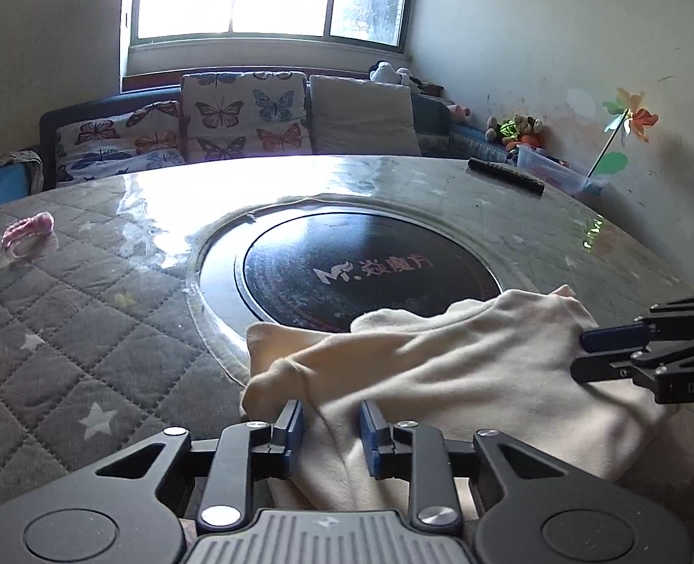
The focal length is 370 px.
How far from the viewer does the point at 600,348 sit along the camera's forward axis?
219 millimetres

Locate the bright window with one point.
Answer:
[267, 3]

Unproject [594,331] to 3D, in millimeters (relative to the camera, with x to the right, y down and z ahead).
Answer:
(179, 31, 223)

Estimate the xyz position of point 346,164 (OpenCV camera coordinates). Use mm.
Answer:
(1, -186, 569)

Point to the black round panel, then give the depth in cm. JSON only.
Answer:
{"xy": [368, 273], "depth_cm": 31.1}

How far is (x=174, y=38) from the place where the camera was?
1.89 m

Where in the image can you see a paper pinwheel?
(633,117)

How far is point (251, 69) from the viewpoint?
2005 mm

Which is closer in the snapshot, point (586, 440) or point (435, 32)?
point (586, 440)

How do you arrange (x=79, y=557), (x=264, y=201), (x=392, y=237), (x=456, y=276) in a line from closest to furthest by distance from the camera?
(x=79, y=557)
(x=456, y=276)
(x=392, y=237)
(x=264, y=201)

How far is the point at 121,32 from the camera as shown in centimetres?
128.5

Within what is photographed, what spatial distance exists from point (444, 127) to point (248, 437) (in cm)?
237.5

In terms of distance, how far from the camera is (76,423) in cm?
14.8

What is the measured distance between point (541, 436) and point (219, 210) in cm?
35.8

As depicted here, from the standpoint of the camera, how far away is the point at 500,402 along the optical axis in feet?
0.57

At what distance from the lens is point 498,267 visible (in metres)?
0.35

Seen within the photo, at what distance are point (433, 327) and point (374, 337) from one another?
4.3 cm

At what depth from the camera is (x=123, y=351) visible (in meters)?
0.20

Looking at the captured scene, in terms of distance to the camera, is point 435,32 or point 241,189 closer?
point 241,189

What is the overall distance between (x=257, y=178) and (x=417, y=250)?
24.8cm
